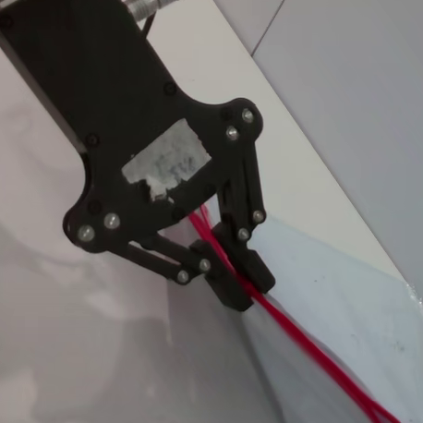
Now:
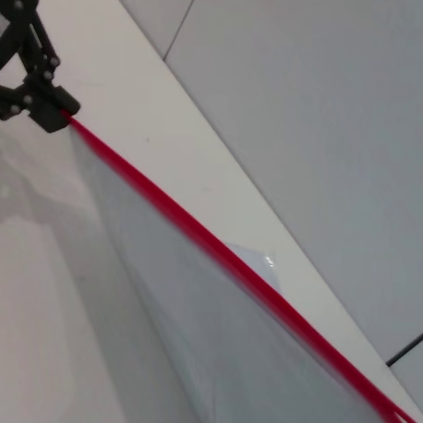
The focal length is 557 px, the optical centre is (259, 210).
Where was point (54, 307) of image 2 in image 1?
[149, 304]
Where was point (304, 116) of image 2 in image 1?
[402, 119]
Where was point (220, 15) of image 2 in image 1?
[316, 10]
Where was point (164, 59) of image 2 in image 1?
[252, 55]
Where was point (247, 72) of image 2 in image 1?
[342, 70]
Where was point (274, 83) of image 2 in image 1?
[371, 83]
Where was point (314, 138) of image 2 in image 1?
[412, 142]
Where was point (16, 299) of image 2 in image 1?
[113, 295]
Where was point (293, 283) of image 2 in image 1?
[382, 293]
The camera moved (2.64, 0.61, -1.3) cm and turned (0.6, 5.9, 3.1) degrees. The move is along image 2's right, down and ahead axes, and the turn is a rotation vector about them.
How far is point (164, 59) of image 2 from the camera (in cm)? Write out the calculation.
In image 1: (252, 55)
Lens distortion: small
Without the rotation = (252, 55) rotated by (-0.6, -5.9, -3.1) degrees = (186, 62)
Parallax in x = 186 - 164 = 22 px
Pixels from centre = 186 - 259 = -73 px
Depth = (focal length * move right - pixels from centre * move ahead) / parallax = (557 * 2.64 - (-73) * (-1.3)) / 22 = (1470.48 - 94.9) / 22 = 1375.58 / 22 = 62.5 cm
